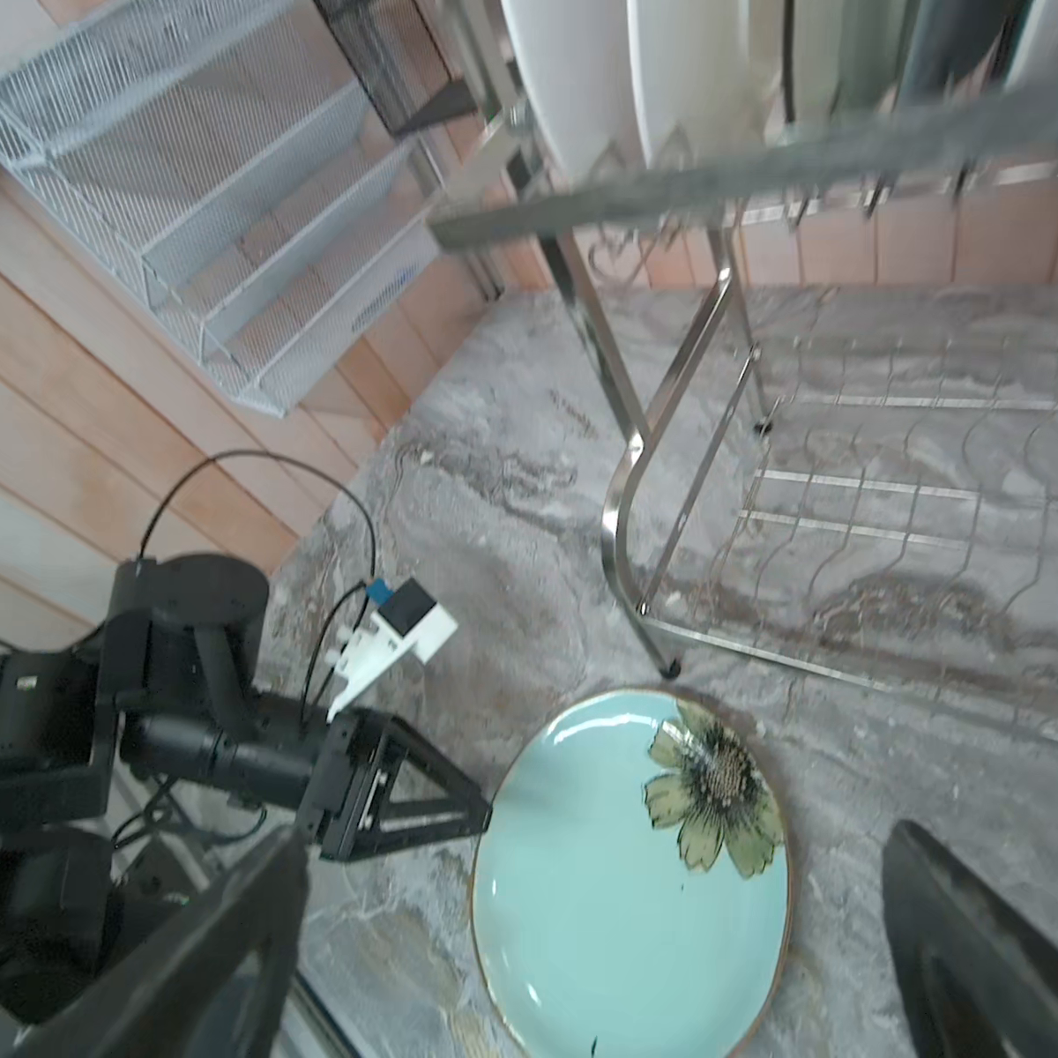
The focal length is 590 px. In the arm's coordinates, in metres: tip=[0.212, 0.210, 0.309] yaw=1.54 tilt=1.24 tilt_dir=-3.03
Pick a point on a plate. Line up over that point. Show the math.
Plate: pixel (628, 899)
Where the gripper would land: (826, 1033)
Offset right in the image ≈ -0.101 m
Offset up in the image ≈ 0.061 m
Image right, in the arm's axes = (cos(yaw), sin(yaw)) = (cos(1.54), sin(1.54)) = (0.031, 1.000)
Image up, in the arm's axes = (-sin(yaw), cos(yaw)) = (-1.000, 0.031)
Move = offset right · image right + offset up · image up = -0.101 · (0.031, 1.000) + 0.061 · (-1.000, 0.031) = (-0.064, -0.099) m
Target = tip + move = (0.212, 0.210) + (-0.064, -0.099) = (0.148, 0.111) m
Distance to move = √((-0.064)² + (-0.099)²) = 0.118 m
Already lined up (within 0.02 m)? 0.118 ≥ 0.02, so no
